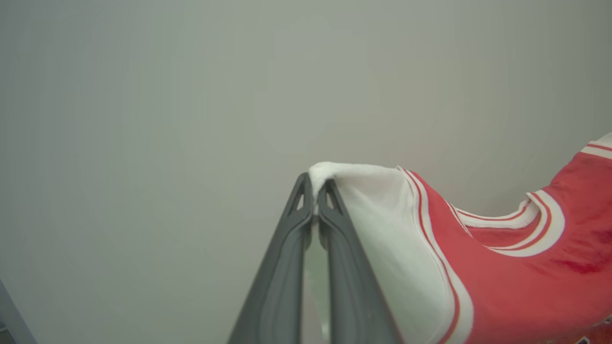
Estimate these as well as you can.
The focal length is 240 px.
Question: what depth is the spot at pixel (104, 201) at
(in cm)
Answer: As far as I can tell, the spot at pixel (104, 201) is 30.7 cm from the camera.

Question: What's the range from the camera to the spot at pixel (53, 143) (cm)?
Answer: The distance from the camera to the spot at pixel (53, 143) is 28.3 cm.

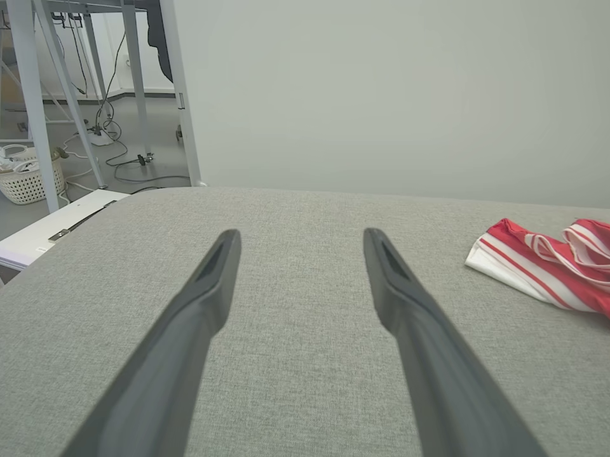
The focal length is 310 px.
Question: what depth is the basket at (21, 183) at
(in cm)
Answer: As far as I can tell, the basket at (21, 183) is 107.9 cm from the camera.

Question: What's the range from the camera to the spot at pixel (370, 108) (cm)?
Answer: The distance from the camera to the spot at pixel (370, 108) is 61.9 cm.

